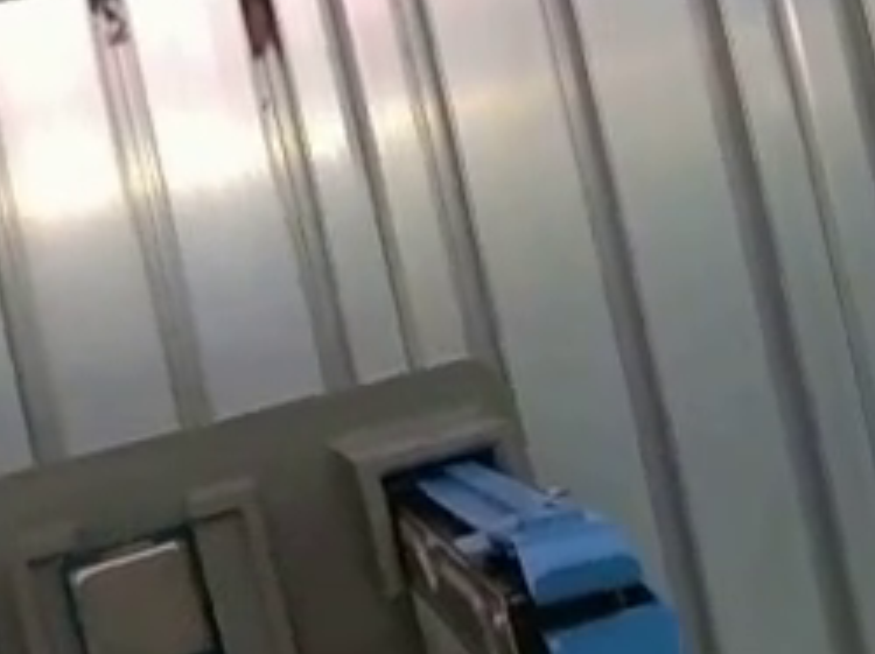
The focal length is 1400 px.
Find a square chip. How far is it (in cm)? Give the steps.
Location: (138, 620)
Endpoints: (82, 628), (204, 598)
Apparent span = √((204 - 82)² + (628 - 598)²) = 126 px
Physical span ≈ 3.2 cm
Distance = focal length × physical span / apparent span = 1400 × 3.2 / 126 = 35.6 cm
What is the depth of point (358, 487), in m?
0.335
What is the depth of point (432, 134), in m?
0.381
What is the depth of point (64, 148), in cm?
37.3
